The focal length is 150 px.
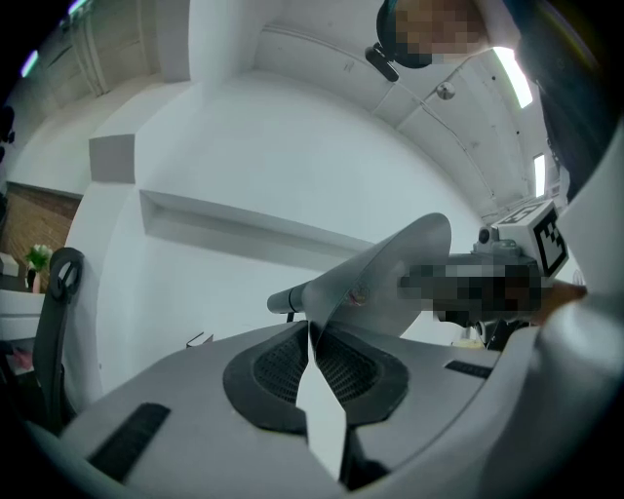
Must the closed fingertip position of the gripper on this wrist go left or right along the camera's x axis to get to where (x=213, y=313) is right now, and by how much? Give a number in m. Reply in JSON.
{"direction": "left", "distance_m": 0.419}

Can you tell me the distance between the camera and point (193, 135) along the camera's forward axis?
1.625 ft

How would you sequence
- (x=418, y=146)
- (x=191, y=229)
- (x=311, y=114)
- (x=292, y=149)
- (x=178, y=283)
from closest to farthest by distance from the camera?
(x=178, y=283) < (x=191, y=229) < (x=292, y=149) < (x=311, y=114) < (x=418, y=146)

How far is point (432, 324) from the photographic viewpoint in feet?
3.082

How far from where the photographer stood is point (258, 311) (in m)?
0.579

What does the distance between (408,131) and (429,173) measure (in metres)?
0.587

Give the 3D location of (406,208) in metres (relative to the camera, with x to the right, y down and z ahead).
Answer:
(0.646, -0.281, 0.902)

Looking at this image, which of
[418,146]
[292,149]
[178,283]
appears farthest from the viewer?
[418,146]

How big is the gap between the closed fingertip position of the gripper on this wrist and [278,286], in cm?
56.3

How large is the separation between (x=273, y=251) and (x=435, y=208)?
57.54 inches

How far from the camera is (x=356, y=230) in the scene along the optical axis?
0.674m

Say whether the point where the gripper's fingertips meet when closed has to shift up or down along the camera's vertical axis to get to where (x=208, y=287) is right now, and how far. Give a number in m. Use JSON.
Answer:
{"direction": "down", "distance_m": 0.112}

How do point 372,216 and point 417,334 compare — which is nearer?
point 372,216

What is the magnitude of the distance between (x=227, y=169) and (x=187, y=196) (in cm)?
19.7

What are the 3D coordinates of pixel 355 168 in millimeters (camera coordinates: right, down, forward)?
(256, -485, 804)

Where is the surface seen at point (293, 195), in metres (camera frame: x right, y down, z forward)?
(-0.080, -0.226, 0.601)

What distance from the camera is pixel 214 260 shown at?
565mm

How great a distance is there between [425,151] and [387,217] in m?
1.718

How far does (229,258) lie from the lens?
590mm

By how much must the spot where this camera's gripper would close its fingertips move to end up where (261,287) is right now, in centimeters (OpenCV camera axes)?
(-22.9, 11.9, 49.9)

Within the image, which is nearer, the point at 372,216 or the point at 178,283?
the point at 178,283

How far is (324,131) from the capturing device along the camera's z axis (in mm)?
810

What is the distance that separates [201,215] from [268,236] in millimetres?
337

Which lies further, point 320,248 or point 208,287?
point 320,248

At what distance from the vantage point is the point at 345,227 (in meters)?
0.655

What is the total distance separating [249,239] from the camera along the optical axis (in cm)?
64.1

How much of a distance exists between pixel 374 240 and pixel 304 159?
54.1 centimetres
